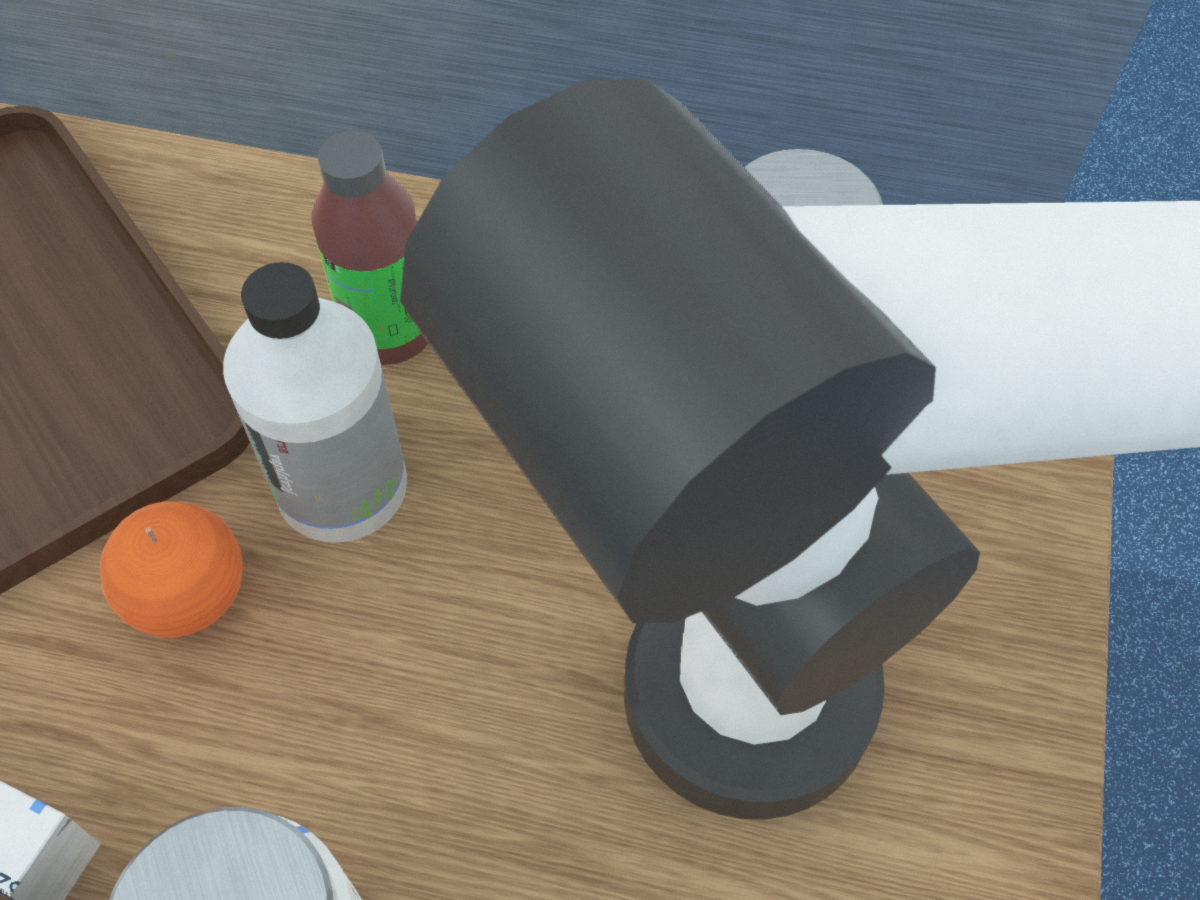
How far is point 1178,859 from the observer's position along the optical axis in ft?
4.31

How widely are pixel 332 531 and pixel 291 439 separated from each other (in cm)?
8.7

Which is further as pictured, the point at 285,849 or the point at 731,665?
the point at 731,665

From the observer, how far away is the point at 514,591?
2.145ft

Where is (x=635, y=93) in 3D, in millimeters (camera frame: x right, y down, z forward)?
(8, -84, 312)

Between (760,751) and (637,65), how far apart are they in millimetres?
593

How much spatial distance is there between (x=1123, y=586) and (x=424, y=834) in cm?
109.3

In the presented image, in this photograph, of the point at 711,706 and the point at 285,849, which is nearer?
the point at 285,849

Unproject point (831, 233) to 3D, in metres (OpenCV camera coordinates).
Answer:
(0.054, -0.050, 0.308)

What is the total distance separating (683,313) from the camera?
0.893 ft

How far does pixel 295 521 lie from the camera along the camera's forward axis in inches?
25.94

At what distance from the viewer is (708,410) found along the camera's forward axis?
264mm

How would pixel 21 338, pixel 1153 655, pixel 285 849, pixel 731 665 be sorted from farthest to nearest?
pixel 1153 655
pixel 21 338
pixel 731 665
pixel 285 849

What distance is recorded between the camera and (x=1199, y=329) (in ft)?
1.08

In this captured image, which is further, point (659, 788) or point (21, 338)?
point (21, 338)

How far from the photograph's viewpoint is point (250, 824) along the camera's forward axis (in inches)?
18.59

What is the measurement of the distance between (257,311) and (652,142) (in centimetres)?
28.6

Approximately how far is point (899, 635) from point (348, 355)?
260 millimetres

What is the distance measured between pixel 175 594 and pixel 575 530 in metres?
0.36

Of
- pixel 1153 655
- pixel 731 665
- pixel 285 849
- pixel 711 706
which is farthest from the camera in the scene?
pixel 1153 655

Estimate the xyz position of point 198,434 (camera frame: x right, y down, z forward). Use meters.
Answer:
(-0.210, -0.008, 0.696)

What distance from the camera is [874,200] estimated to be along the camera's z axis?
25.24 inches

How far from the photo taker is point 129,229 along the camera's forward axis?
2.457 ft
